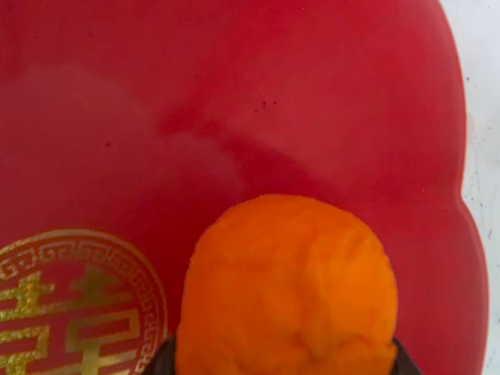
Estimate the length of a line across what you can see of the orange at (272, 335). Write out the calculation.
Real size ≈ 4.2 cm
Opposite edges: (178, 329), (393, 344)
Size in the image = √((393 - 178)² + (344 - 329)²) = 216 px
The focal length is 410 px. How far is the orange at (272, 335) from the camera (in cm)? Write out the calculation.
Depth = focal length · real size / size in the image = 410 · 4.2 / 216 = 8.0 cm
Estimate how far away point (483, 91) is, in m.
0.240
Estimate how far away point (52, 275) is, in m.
0.103
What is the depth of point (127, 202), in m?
0.113
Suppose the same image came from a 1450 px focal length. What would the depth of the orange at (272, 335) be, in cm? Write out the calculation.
Depth = focal length · real size / size in the image = 1450 · 4.2 / 216 = 28.2 cm
